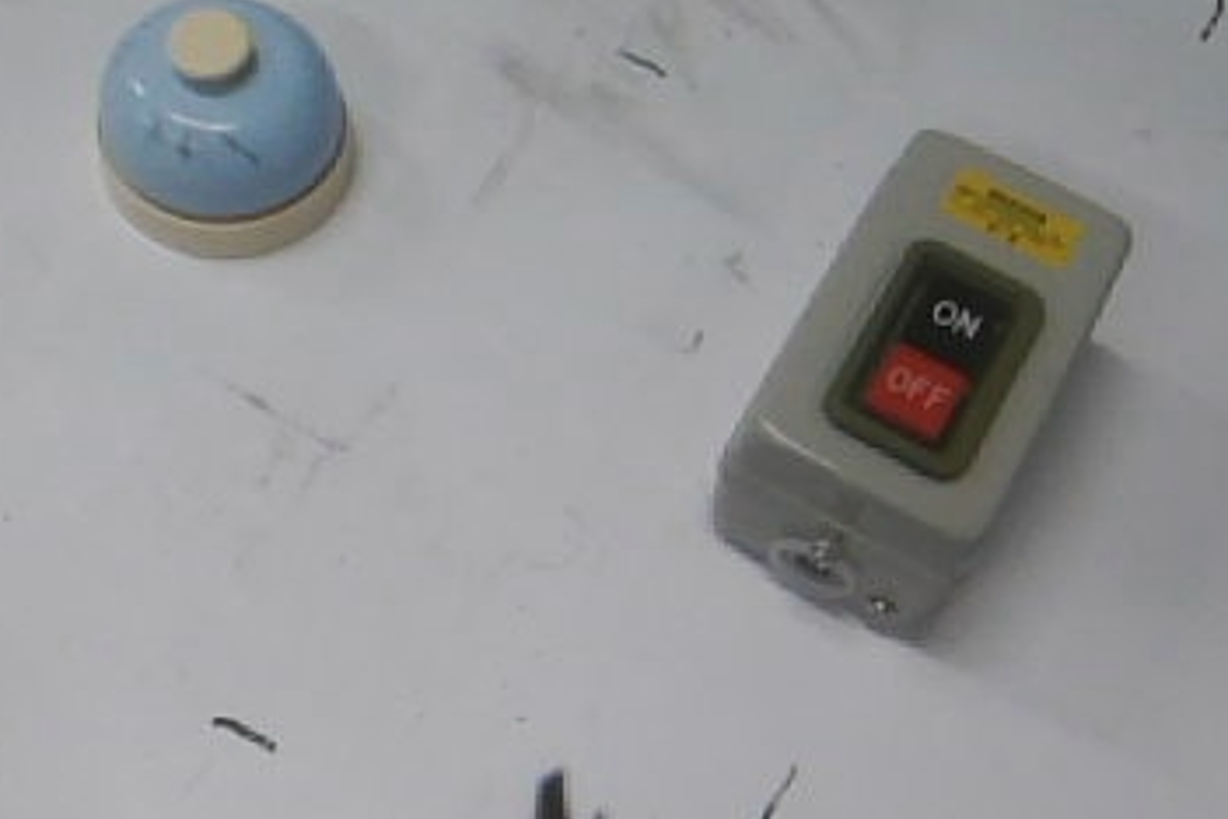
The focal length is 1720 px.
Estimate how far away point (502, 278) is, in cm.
42.8
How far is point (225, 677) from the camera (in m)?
0.378
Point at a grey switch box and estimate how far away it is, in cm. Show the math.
Location: (893, 425)
Endpoints: (803, 593), (1022, 170)
Size in the image = √((1022 - 803)² + (593 - 170)²) = 476 px
Actual size ≈ 10.7 cm
Depth = focal length × actual size / size in the image = 1720 × 10.7 / 476 = 38.7 cm
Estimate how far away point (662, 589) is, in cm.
39.6
